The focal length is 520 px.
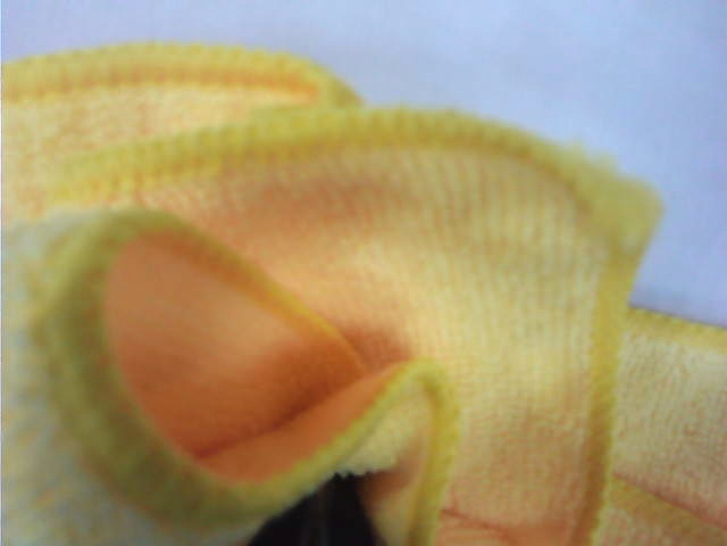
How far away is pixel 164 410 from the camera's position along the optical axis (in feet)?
0.28

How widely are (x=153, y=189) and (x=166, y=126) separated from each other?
1.2 cm

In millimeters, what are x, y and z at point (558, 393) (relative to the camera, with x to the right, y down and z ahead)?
(37, 24, 101)

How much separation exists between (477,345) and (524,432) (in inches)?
0.76

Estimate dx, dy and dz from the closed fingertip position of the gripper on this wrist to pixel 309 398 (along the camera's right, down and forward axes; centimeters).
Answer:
(-0.2, -1.3, 0.1)

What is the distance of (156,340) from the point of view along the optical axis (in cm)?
8.7

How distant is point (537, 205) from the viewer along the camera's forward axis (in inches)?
3.95

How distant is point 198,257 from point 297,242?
0.73 inches

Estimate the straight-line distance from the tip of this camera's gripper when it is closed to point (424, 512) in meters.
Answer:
0.02

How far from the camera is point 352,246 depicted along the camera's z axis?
0.10 meters

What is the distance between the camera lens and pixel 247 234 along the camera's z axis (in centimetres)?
9.7

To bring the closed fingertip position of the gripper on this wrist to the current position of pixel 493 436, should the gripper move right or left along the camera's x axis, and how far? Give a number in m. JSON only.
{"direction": "right", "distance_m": 0.033}

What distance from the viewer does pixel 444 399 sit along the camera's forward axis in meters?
0.09

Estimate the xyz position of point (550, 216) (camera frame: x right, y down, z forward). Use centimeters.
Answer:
(3.5, -1.1, 10.1)

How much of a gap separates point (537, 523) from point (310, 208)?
7.6 cm

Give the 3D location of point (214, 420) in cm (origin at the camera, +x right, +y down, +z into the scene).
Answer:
(-2.7, 2.5, 8.9)

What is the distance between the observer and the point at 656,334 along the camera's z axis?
0.373 feet

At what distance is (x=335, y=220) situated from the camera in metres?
0.10

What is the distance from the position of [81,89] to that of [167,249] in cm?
3.3

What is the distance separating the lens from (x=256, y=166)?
92mm

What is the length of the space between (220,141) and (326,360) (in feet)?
0.14
